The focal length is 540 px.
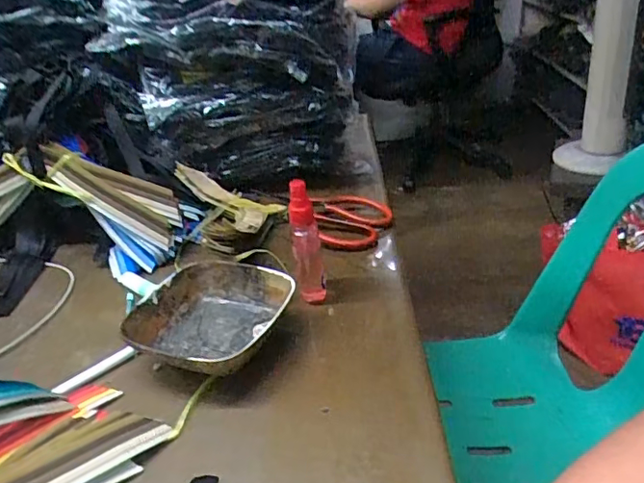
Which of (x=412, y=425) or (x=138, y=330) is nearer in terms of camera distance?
(x=412, y=425)

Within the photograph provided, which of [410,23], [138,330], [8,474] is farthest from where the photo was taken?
[410,23]

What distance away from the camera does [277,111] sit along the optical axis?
0.67m

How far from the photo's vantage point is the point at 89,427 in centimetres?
38.2

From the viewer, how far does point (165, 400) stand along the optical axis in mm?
418

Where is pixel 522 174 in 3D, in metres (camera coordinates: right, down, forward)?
(0.842, -0.282, 2.283)

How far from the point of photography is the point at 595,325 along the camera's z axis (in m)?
1.33

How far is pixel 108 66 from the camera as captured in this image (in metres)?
0.68

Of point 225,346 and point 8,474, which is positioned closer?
point 8,474

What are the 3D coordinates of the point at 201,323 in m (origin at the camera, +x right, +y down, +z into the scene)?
(-0.110, 0.075, 0.487)

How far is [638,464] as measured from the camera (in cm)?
27.1

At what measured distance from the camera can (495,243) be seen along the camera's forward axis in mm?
1725

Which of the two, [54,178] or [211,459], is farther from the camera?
[54,178]

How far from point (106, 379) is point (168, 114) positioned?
34.4cm

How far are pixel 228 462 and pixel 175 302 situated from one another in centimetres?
17.4

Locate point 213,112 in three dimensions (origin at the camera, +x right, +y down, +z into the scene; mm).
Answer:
(-134, -160, 657)

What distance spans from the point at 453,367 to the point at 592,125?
1.28 m

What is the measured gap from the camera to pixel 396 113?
91.27 inches

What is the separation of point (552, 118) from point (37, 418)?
208.2 cm

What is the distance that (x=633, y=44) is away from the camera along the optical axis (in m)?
1.59

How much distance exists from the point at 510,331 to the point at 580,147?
1.14 metres

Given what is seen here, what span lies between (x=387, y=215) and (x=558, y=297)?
1.126 feet

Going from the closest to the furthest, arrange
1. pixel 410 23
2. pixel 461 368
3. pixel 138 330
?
pixel 138 330, pixel 461 368, pixel 410 23
